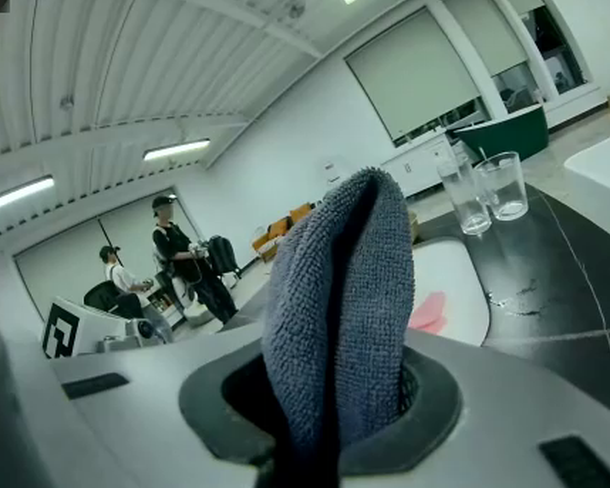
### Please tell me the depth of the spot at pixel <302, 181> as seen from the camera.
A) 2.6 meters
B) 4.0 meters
B

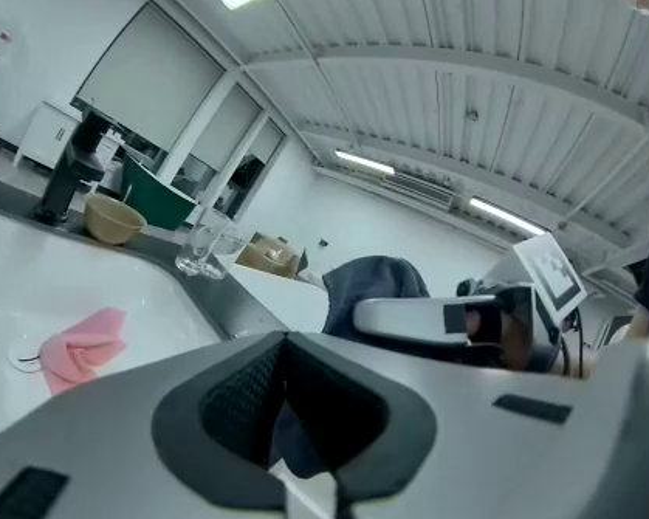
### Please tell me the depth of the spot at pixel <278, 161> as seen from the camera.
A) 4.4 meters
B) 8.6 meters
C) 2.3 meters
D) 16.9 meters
A

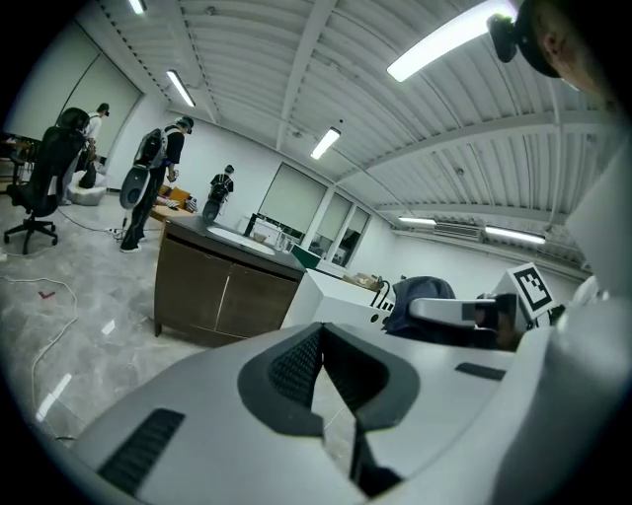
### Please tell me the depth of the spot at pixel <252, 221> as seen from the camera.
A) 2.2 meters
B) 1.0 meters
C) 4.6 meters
B

